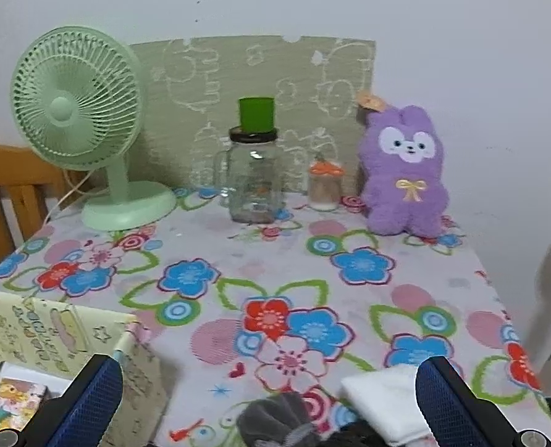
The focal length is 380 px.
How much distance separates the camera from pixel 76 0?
0.57 m

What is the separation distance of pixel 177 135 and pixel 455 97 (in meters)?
0.51

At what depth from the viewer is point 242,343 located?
1.171ft

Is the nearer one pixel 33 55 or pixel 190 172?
pixel 33 55

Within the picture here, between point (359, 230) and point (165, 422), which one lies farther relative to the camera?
point (359, 230)

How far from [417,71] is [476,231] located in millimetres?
339

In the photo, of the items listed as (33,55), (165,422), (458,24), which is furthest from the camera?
(458,24)

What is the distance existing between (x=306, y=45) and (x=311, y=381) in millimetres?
522

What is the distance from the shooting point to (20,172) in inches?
28.15

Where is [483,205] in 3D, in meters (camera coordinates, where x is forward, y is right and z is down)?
(0.670, 0.408, -0.042)

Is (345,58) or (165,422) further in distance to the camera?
(345,58)

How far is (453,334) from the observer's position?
0.36m

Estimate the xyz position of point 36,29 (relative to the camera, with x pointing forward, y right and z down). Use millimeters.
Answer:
(602, -488, -416)

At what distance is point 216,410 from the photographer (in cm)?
28.5

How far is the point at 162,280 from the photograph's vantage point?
45.2 cm

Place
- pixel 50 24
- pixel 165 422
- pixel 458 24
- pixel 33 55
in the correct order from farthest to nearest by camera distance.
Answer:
pixel 50 24 > pixel 458 24 > pixel 33 55 > pixel 165 422

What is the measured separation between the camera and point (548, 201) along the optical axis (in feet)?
2.10

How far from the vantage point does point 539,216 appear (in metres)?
0.66

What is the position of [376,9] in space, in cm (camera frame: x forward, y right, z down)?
(54.8, 16.8, -36.0)

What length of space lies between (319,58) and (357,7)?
0.11 meters

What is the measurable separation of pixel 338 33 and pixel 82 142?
435 millimetres

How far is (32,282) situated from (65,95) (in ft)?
0.84

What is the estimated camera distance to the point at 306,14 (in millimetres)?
568
